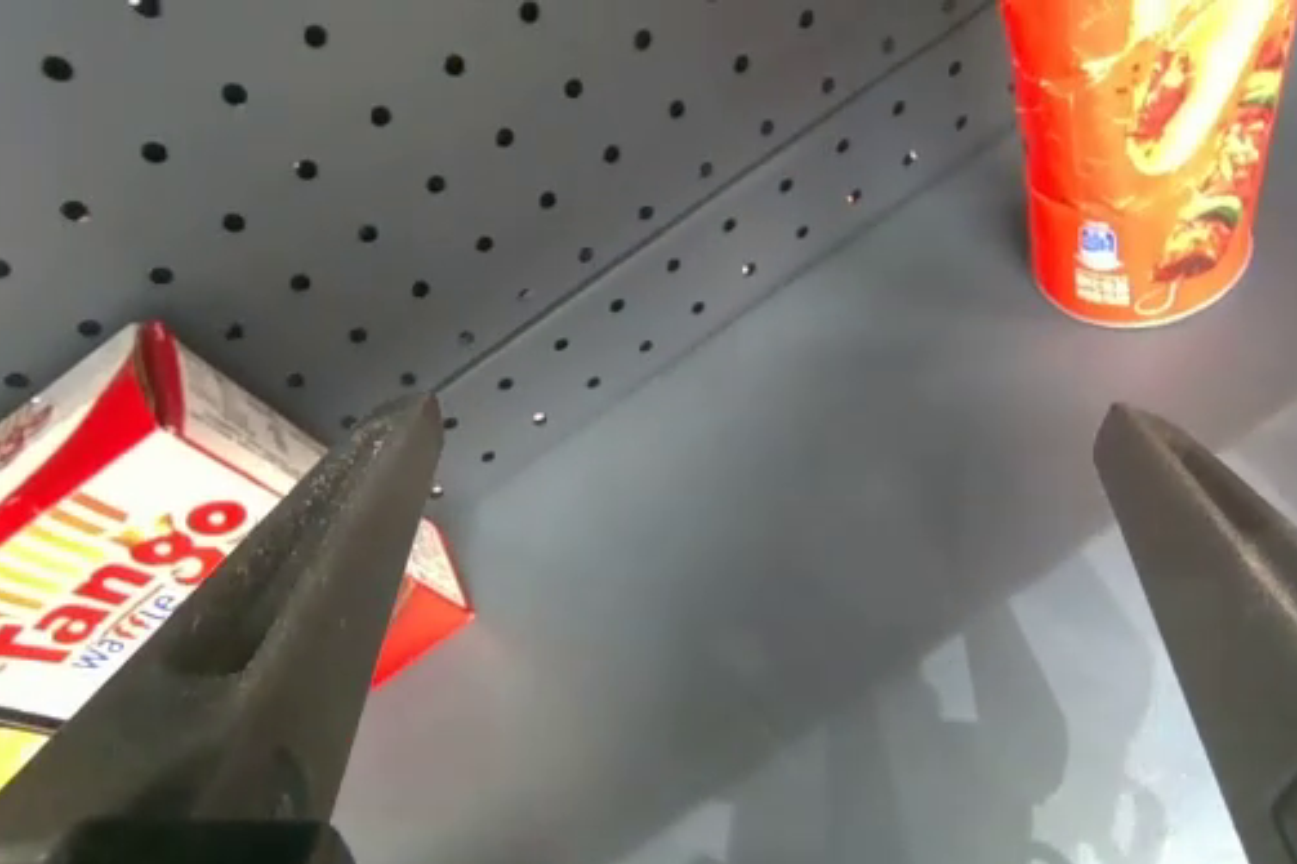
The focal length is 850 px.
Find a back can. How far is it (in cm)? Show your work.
Pixel: (1143, 156)
Endpoints: (1024, 163), (1264, 163)
Span in the image = 1264 - 1024 = 240 px
Physical span ≈ 6.6 cm
Depth = focal length × physical span / span in the image = 850 × 6.6 / 240 = 23.4 cm
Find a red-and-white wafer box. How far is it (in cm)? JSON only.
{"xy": [86, 558], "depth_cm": 21.1}
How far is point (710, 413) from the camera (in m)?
0.319
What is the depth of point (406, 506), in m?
0.115
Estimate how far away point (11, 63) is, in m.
0.183
